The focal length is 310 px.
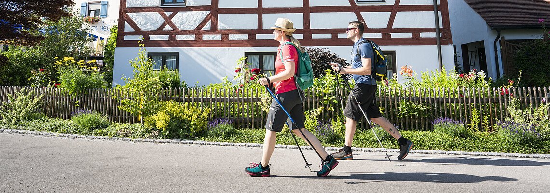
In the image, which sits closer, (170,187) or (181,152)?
(170,187)

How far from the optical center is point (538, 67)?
1069 cm

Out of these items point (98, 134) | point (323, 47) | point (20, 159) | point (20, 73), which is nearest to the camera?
point (20, 159)

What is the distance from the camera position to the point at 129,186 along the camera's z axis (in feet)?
9.77

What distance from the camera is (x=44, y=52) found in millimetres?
14836

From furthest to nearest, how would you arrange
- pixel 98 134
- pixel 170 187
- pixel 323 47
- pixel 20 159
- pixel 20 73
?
pixel 20 73
pixel 323 47
pixel 98 134
pixel 20 159
pixel 170 187

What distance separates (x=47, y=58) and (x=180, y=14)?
8.02 m

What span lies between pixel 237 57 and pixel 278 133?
5.68 meters

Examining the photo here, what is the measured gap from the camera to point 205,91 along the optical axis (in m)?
7.68

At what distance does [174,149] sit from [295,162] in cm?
222

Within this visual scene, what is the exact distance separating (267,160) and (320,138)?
2580mm

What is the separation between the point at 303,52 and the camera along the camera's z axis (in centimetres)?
339

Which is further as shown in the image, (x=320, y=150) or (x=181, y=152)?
(x=181, y=152)

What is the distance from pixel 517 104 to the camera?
20.4 feet

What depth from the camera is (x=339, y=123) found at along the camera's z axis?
19.9ft

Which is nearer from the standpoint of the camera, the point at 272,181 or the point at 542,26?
the point at 272,181

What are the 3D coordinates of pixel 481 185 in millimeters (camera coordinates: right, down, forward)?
(2037, 872, 3076)

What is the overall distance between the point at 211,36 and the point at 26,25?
675 cm

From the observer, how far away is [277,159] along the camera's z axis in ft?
14.3

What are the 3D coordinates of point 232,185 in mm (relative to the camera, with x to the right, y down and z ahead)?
(-409, 862, 3023)

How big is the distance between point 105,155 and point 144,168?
1.29 meters

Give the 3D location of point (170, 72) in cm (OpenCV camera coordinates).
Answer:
(-295, -67, 880)

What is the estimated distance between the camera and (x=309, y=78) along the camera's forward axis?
3.36 metres
